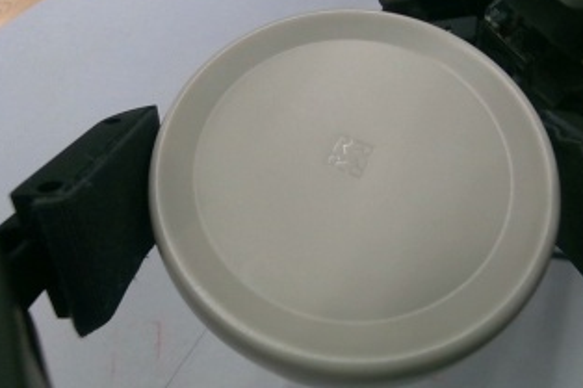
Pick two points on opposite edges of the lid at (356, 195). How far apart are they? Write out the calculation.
True size ≈ 7.7 cm
Edges: (153, 195), (557, 195)
Size in the image = 557 − 153 = 404 px
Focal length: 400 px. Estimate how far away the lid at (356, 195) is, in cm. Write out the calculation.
Depth = focal length × true size / size in the image = 400 × 7.7 / 404 = 7.6 cm
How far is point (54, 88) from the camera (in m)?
0.306
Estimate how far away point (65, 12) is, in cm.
35.4
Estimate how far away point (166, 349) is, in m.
0.210
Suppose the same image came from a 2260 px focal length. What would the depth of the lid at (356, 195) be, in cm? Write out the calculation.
Depth = focal length × true size / size in the image = 2260 × 7.7 / 404 = 43.1 cm
